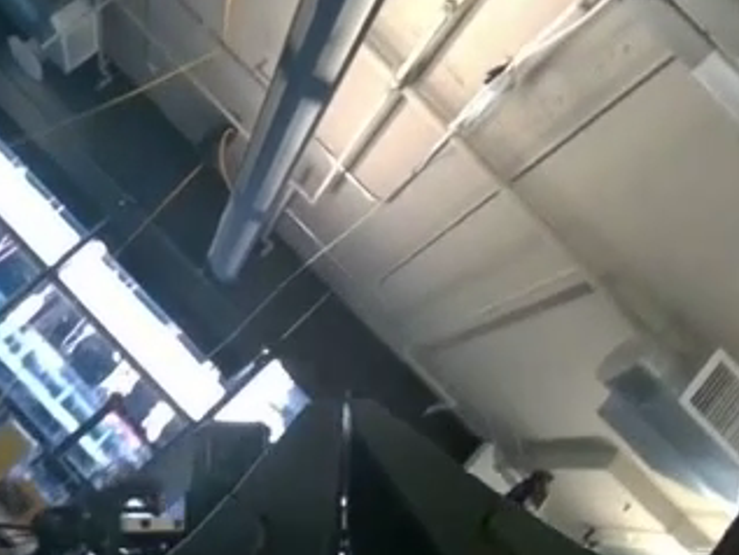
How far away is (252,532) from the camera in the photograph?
65 mm

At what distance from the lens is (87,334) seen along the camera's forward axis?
14.279 feet

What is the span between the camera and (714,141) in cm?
253.1

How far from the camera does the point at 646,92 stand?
8.417 ft

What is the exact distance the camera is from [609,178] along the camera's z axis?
2939mm

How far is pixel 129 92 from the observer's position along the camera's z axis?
489.5 centimetres

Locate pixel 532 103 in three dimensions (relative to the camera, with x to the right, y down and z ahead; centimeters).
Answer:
(60.1, -65.0, 294.2)

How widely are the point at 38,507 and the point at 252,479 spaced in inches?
91.06

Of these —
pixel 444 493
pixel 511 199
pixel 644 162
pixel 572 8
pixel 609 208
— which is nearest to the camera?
pixel 444 493

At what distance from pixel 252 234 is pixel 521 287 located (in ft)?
4.399

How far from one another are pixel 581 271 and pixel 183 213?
100.73 inches

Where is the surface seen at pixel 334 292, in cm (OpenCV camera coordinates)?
(-24.6, 10.3, 507.7)

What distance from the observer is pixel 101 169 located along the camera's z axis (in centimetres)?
465.6

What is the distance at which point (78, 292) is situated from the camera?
14.486 feet

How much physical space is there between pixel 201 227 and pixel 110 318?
2.734 feet

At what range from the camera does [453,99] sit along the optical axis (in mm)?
3166

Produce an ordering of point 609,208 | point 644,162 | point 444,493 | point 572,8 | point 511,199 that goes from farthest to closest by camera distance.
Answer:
point 511,199 > point 609,208 > point 644,162 > point 572,8 > point 444,493

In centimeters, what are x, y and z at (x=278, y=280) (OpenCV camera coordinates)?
(-60.2, 2.4, 490.7)

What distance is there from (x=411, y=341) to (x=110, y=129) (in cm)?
240.5

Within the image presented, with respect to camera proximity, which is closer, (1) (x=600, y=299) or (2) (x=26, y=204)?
(1) (x=600, y=299)

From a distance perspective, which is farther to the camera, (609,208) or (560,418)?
(560,418)

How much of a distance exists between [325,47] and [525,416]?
122.64 inches

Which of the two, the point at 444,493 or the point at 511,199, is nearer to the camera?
the point at 444,493
